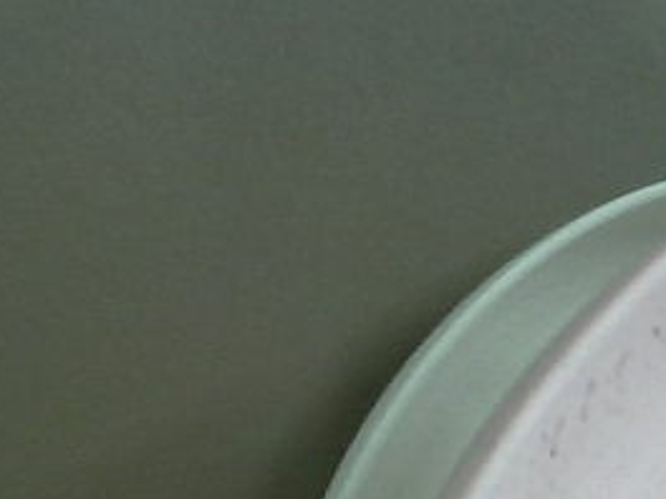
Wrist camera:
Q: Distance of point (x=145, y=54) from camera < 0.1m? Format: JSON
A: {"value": false}
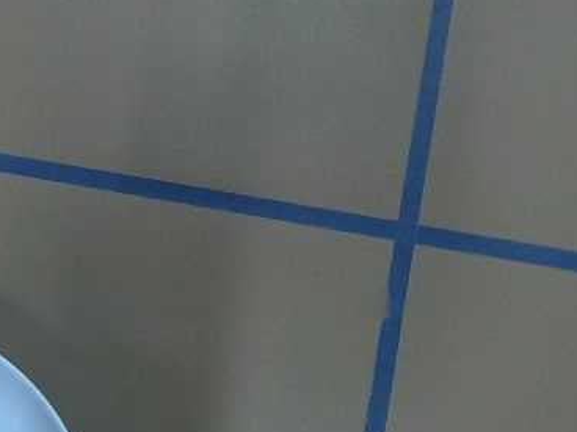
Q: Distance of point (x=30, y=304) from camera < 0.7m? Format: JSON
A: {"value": true}
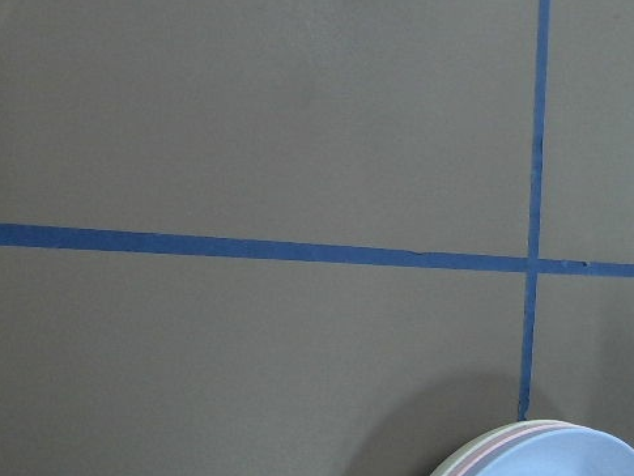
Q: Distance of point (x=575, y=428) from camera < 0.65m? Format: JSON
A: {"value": true}
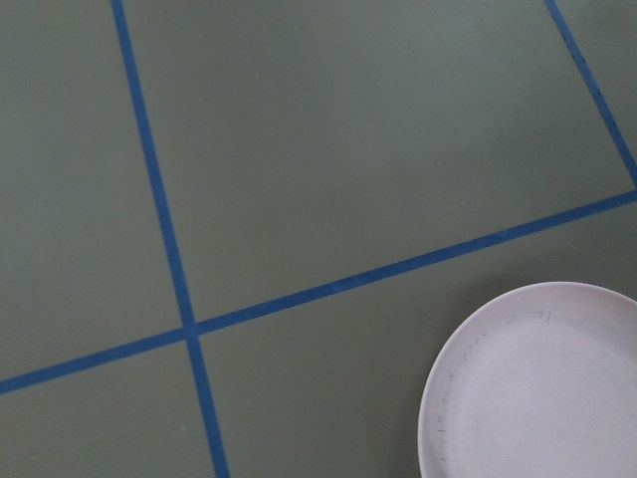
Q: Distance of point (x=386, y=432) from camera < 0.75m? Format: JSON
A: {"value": true}
